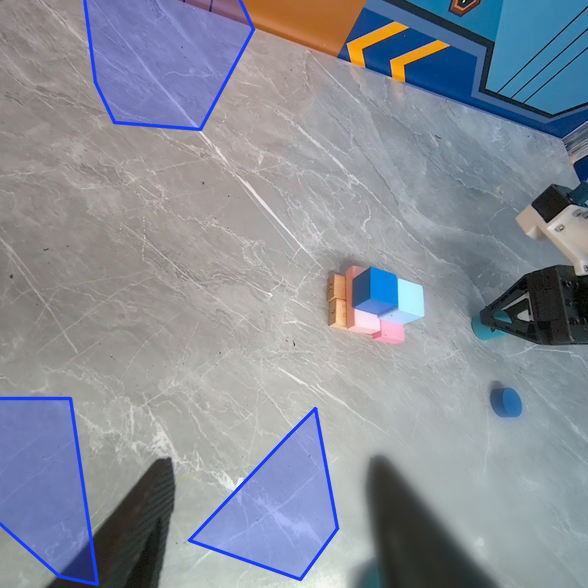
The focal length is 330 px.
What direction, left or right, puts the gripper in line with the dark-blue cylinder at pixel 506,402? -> Right.
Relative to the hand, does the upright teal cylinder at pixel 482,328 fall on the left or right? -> Right.
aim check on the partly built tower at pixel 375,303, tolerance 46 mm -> No.
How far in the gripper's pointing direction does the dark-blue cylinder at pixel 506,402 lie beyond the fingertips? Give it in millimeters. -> About 212 mm.
